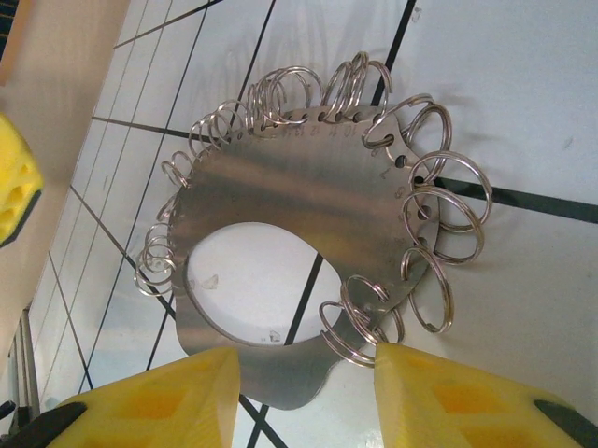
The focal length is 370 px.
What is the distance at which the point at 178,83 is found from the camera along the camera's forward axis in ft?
0.934

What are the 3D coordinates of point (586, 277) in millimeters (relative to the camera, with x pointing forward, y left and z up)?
(77, -61, -11)

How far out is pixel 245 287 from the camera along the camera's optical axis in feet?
0.536

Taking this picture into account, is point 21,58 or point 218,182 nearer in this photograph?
point 218,182

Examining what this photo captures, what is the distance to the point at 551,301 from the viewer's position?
0.081m

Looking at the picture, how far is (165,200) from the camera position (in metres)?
0.252

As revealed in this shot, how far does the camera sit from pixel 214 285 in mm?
182

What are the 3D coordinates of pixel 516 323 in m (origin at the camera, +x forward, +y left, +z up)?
(0.085, -0.050, -0.022)

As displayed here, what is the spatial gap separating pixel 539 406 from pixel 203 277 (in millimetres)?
158

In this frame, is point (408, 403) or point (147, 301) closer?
point (408, 403)

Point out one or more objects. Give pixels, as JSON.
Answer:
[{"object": "keyring", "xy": [273, 101]}]

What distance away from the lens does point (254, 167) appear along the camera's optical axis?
0.573ft

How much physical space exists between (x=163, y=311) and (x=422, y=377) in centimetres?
18.0

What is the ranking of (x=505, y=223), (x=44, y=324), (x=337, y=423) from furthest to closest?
1. (x=44, y=324)
2. (x=337, y=423)
3. (x=505, y=223)

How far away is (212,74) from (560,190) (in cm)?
21.8

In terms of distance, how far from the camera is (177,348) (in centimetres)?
19.5

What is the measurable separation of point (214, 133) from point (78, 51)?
1.458ft

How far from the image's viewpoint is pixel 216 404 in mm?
73
